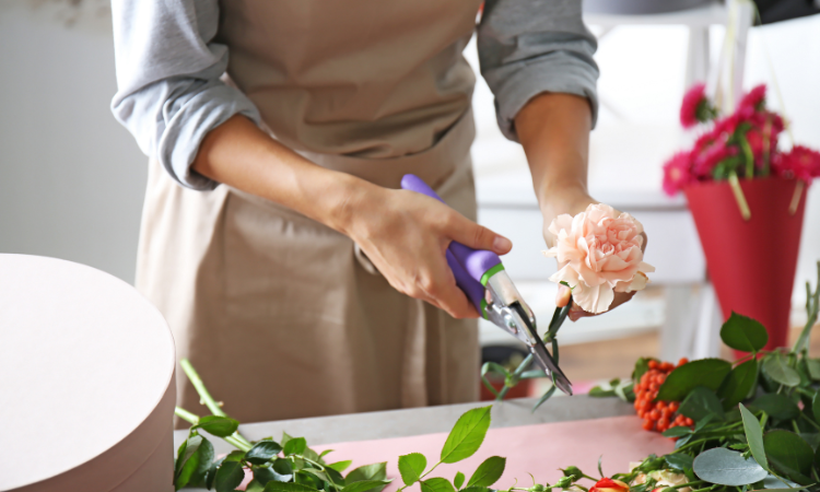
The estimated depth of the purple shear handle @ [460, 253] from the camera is 67 centimetres.
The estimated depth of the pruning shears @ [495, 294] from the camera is 64 centimetres.
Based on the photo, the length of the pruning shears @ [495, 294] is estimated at 19 centimetres.
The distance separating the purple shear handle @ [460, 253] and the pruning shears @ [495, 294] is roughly 5 centimetres.
